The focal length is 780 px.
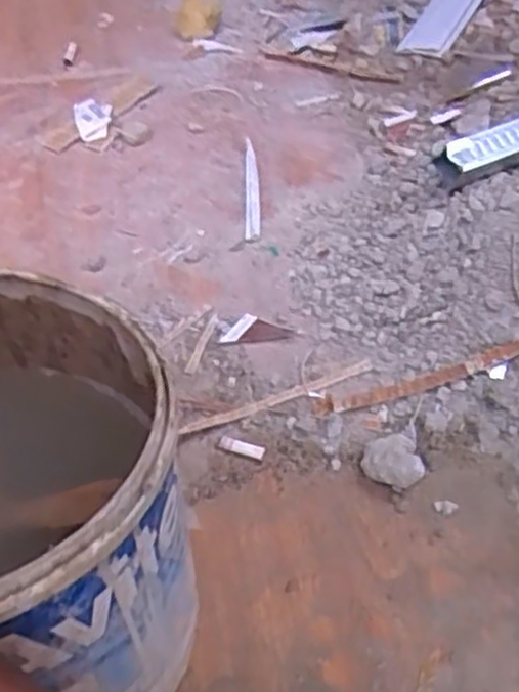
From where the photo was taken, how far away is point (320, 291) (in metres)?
0.611

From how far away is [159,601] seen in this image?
1.149 feet

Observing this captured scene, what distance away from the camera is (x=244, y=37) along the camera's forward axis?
0.880 m

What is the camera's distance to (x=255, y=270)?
633mm

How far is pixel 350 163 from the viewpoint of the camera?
719 mm

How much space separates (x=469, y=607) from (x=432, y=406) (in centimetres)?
14.3

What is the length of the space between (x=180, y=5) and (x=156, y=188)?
11.91 inches

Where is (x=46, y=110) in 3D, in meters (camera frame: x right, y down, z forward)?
(-0.201, -0.225, 0.783)

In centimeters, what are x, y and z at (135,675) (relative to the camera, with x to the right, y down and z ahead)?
(-5.6, 15.3, 36.0)

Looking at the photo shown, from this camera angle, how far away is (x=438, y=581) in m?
0.449

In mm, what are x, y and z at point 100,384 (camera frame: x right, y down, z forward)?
(-79, 21, 406)

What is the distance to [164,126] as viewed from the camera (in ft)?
2.493

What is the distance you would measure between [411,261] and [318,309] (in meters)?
0.083

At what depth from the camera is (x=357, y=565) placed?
0.456 meters

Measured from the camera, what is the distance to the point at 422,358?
555 mm

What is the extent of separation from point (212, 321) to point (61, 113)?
310 mm
